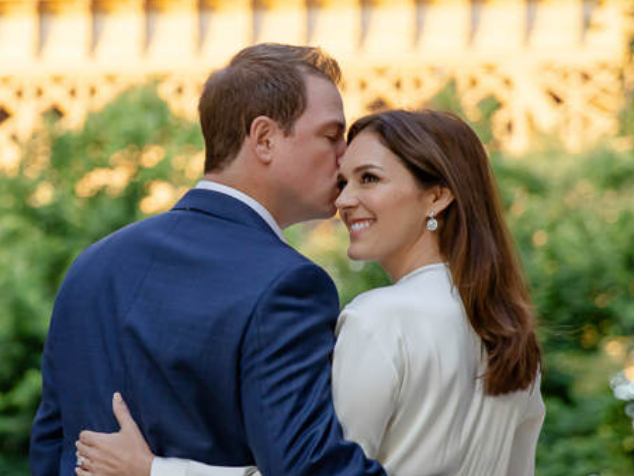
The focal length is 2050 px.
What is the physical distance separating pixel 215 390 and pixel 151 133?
3574 centimetres

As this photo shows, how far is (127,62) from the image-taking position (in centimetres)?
6014

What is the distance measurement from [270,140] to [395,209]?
0.86ft

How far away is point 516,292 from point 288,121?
51 centimetres

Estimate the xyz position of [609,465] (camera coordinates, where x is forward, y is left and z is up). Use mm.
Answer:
(35319, -4984, -3877)

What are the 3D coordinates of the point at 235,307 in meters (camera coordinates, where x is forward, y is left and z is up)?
(3.42, 0.14, -0.12)

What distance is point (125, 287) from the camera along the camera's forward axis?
3609mm

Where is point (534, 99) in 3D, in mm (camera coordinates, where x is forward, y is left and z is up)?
(55308, -5805, 3693)

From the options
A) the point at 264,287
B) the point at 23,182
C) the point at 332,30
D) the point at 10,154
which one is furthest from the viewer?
the point at 332,30

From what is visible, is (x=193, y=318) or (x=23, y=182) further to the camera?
(x=23, y=182)

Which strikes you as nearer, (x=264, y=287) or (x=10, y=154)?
(x=264, y=287)

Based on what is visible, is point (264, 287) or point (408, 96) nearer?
point (264, 287)

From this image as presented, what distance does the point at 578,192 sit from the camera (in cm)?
3688

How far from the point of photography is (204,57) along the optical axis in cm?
6014

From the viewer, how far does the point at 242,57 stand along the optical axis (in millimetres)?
3713

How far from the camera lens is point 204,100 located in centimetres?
371

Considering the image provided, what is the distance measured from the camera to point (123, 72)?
59.8 m

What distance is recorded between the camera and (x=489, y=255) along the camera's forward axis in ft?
12.0

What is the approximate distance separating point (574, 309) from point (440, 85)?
31.1 feet

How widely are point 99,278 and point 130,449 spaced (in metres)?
0.34

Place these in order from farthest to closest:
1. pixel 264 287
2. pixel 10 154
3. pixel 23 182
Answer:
pixel 10 154 → pixel 23 182 → pixel 264 287

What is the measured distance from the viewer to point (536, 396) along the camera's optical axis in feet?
12.2

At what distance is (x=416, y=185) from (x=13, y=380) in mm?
33271
